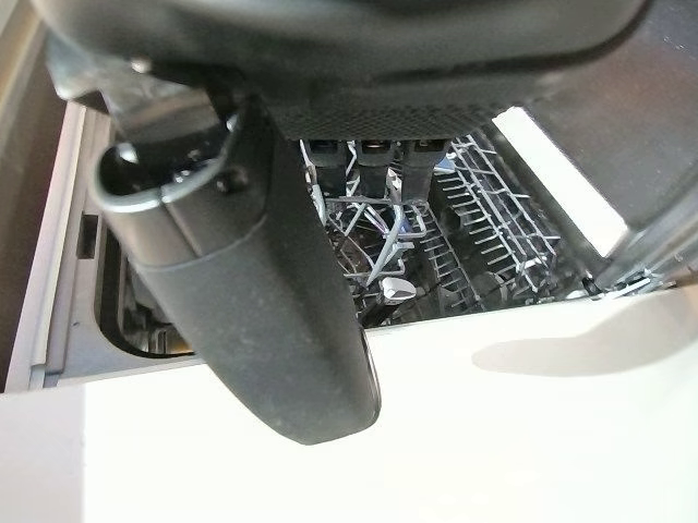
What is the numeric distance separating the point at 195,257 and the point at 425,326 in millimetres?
227

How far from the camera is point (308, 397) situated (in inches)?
3.12

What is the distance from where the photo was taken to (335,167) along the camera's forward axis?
0.480ft

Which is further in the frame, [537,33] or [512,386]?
[512,386]

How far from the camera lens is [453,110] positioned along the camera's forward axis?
0.065 m

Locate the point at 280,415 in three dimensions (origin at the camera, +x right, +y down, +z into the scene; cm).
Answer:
(-1.7, 3.6, 8.2)

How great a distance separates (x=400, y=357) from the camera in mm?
230

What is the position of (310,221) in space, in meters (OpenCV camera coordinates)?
(-0.008, -0.010, 0.066)

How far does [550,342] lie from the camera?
12.43 inches

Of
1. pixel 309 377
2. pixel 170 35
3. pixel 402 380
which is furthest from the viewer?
pixel 402 380

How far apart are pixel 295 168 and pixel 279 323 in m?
0.030

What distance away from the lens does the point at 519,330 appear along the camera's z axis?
1.011ft

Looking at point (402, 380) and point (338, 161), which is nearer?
point (338, 161)

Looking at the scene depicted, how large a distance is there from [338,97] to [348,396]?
0.069m

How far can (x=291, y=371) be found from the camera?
7.3 cm

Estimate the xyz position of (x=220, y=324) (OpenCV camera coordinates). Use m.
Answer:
(-0.024, 0.010, 0.063)

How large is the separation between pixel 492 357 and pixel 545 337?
85 mm

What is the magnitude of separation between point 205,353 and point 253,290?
0.019 metres

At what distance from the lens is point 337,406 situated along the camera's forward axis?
8.5cm

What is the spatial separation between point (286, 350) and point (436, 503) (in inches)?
6.56

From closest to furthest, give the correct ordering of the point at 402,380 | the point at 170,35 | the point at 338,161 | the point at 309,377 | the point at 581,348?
the point at 170,35
the point at 309,377
the point at 338,161
the point at 402,380
the point at 581,348

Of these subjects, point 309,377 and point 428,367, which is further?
point 428,367

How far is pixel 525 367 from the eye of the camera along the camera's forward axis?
0.282 meters
